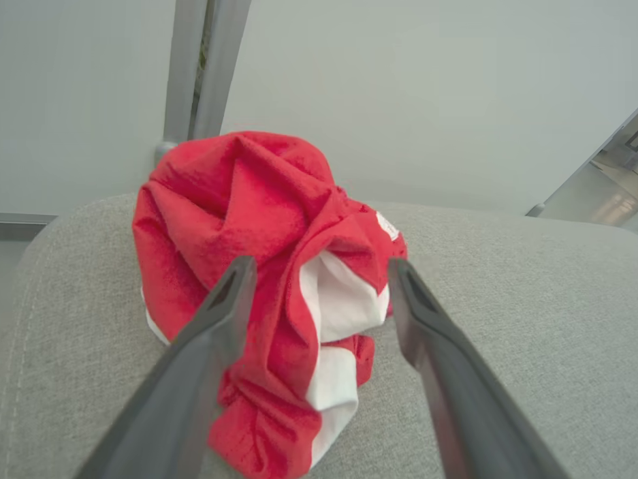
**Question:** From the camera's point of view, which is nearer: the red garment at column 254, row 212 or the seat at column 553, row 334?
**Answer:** The red garment.

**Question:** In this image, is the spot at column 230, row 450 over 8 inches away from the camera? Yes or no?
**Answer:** No.

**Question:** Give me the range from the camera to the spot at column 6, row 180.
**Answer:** 18.8 inches.

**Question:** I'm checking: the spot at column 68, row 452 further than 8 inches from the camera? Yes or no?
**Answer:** No.

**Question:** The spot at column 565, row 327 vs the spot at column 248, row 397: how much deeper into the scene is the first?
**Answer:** 6.4 inches.

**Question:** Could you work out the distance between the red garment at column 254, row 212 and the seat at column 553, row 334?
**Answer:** 10.9 inches.

